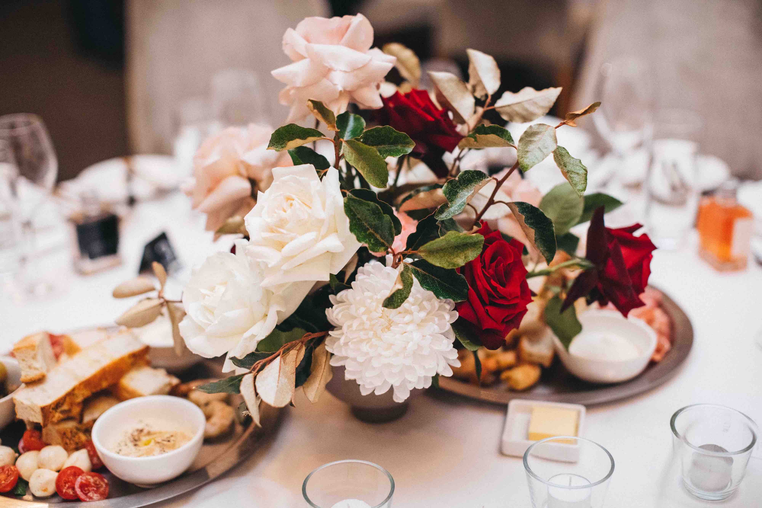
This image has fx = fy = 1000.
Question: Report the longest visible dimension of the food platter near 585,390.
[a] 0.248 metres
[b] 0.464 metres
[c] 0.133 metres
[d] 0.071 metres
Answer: [a] 0.248 metres

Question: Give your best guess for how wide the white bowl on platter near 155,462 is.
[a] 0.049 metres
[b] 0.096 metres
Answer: [b] 0.096 metres

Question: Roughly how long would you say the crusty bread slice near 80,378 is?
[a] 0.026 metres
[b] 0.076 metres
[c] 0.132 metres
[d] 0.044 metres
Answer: [c] 0.132 metres

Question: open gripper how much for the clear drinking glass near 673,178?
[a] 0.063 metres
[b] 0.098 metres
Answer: [a] 0.063 metres

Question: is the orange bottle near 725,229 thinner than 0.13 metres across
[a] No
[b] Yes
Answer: [b] Yes

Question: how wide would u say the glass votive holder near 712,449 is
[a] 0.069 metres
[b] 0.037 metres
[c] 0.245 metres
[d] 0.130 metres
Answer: [a] 0.069 metres

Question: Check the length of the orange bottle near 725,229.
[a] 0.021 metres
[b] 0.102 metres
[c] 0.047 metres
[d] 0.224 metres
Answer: [b] 0.102 metres

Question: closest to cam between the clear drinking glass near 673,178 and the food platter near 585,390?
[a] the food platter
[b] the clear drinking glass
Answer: [a] the food platter

